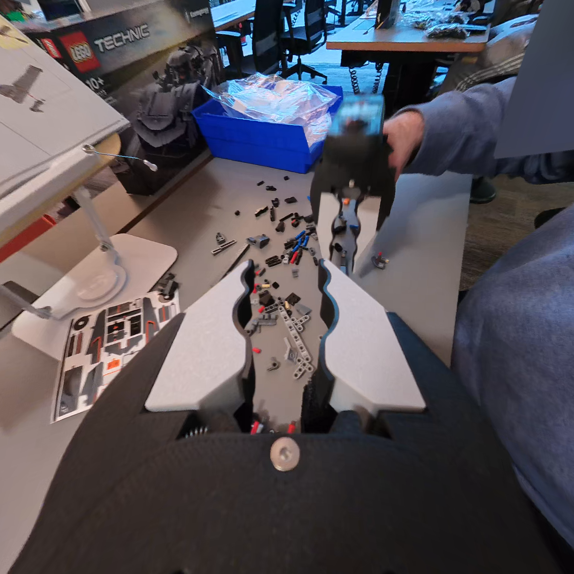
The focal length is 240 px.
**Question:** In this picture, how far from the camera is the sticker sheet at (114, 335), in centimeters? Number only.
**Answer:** 34.0

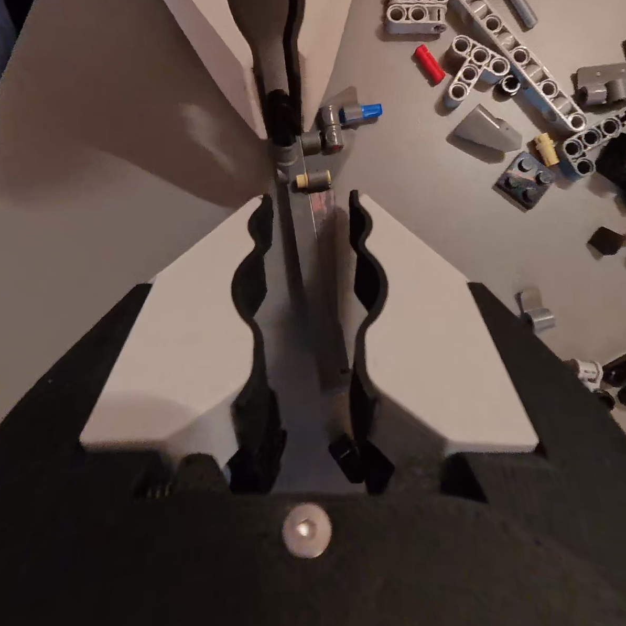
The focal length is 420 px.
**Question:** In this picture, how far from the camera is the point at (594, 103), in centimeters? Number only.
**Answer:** 14.7

